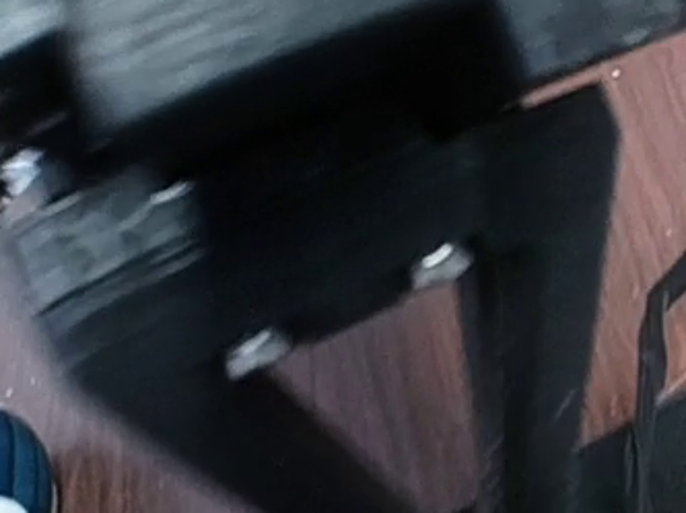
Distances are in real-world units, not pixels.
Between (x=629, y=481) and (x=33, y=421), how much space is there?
0.383 meters

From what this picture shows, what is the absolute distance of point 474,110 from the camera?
61mm

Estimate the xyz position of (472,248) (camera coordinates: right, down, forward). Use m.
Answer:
(0.014, -0.001, 0.071)

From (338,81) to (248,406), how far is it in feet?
0.116

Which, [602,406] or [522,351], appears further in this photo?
[602,406]

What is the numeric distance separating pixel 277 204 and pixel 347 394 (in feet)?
0.678

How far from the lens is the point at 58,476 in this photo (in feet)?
1.209

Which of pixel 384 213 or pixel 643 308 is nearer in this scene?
pixel 384 213

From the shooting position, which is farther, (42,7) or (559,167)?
(559,167)

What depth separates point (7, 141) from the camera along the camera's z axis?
4.8 cm

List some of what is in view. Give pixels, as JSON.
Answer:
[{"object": "loose lace", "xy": [684, 264]}]

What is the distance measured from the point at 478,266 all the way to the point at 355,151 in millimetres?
22

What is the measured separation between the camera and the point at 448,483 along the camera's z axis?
21.9cm

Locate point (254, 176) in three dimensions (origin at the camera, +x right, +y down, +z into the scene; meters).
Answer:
(-0.008, -0.007, 0.063)

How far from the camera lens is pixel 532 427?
0.081 meters

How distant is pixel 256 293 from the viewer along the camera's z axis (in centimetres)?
6.6

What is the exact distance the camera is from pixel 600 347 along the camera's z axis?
0.208 m

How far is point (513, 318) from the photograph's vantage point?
0.256 ft
